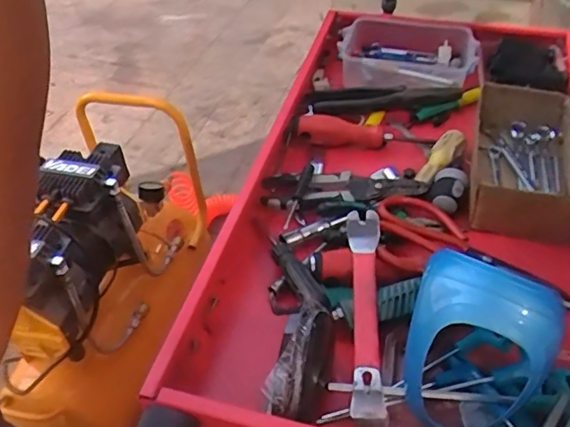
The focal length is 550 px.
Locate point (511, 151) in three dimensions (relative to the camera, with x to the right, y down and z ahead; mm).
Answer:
(265, -72, 641)

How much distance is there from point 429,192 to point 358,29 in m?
0.338

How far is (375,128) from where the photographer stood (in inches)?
26.59

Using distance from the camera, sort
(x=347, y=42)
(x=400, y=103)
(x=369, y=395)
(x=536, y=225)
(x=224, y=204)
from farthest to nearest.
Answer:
1. (x=224, y=204)
2. (x=347, y=42)
3. (x=400, y=103)
4. (x=536, y=225)
5. (x=369, y=395)

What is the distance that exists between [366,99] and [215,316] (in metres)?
0.373

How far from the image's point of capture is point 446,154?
0.638 meters

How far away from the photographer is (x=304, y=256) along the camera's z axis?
1.739 feet

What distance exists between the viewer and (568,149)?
60.2cm

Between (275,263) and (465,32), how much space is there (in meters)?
0.457

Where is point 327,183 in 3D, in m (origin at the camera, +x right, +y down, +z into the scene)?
(0.048, -0.034, 0.623)

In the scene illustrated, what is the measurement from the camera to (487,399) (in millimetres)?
428

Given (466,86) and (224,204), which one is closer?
(466,86)

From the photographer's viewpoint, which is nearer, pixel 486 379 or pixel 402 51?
pixel 486 379

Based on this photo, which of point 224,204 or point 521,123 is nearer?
point 521,123

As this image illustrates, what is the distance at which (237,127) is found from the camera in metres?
1.794

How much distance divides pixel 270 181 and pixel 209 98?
134.0cm

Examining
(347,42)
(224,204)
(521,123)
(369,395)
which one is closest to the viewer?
(369,395)

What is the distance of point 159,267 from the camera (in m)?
1.040

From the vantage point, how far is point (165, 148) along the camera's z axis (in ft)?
5.521

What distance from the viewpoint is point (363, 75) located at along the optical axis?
0.779m

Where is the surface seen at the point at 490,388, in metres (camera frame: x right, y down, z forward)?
(0.163, 0.140, 0.437)

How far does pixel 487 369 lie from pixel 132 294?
2.520ft

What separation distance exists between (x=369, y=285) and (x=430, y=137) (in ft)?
0.881
